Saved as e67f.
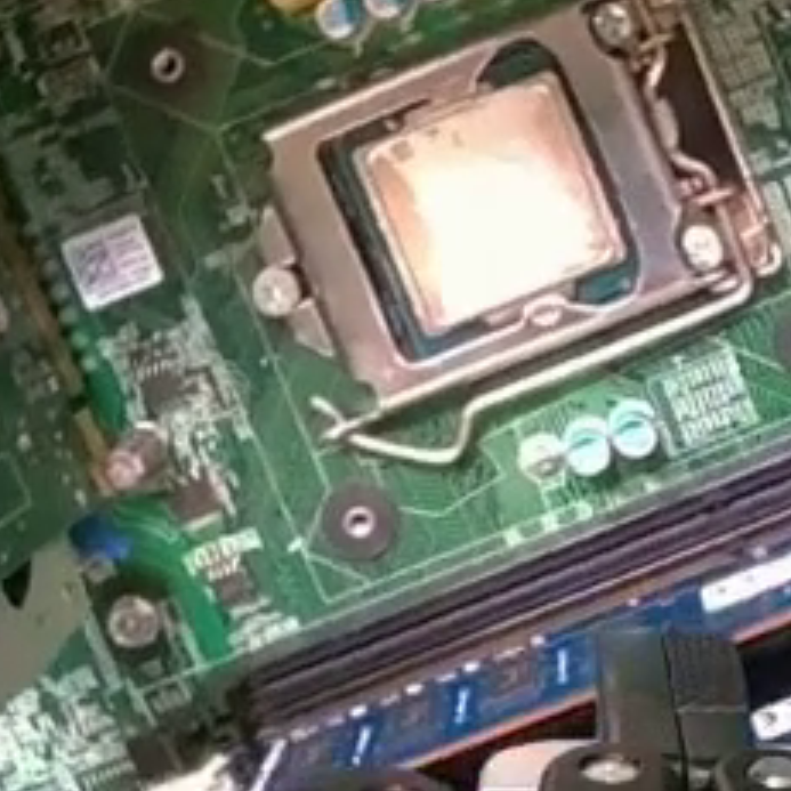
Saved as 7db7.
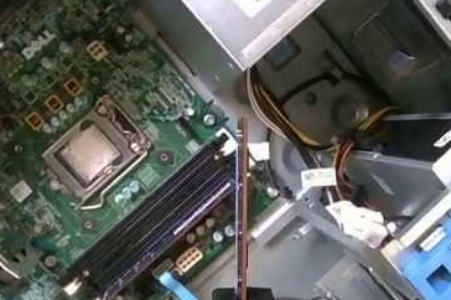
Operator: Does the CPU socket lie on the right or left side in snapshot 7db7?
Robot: left
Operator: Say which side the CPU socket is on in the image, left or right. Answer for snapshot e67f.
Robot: right
